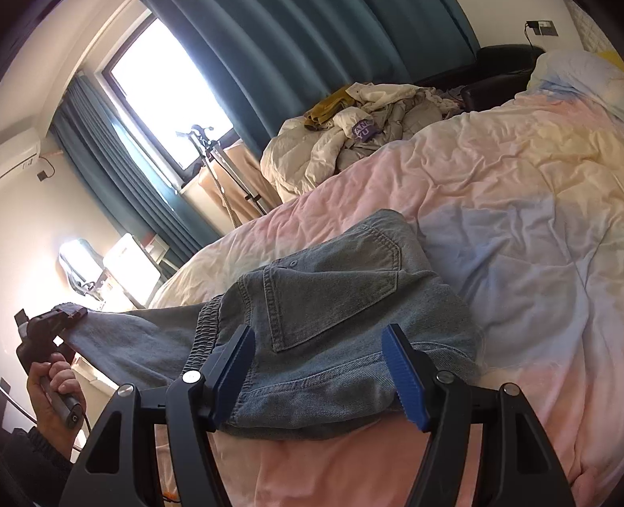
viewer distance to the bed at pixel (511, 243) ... 0.216 meters
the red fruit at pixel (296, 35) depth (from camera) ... not in view
